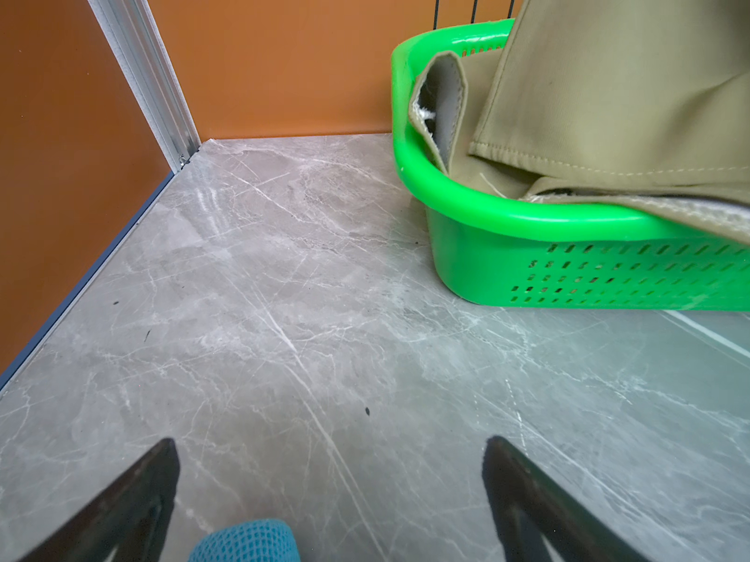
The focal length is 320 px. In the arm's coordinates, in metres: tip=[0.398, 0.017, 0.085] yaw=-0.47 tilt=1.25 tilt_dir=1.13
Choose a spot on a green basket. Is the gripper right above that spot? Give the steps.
Green basket: at (517, 254)
Going straight down, the gripper lands at: (347, 508)
Gap right in the picture: about 0.091 m
Gap up in the picture: about 0.086 m
Picture right, in the arm's axes = (cos(yaw), sin(yaw)) = (cos(-0.47), sin(-0.47)) = (0.892, -0.453)
Picture up, in the arm's axes = (-sin(yaw), cos(yaw)) = (0.453, 0.892)
Move = gap right * picture right + gap up * picture up = 0.091 * (0.892, -0.453) + 0.086 * (0.453, 0.892) = (0.120, 0.035) m
Goal = tip + move = (0.398, 0.017) + (0.120, 0.035) = (0.518, 0.052) m
Distance to move = sqrt(0.120^2 + 0.035^2) = 0.125 m
Lined up (within 0.02 m)? 0.125 >= 0.02, so no
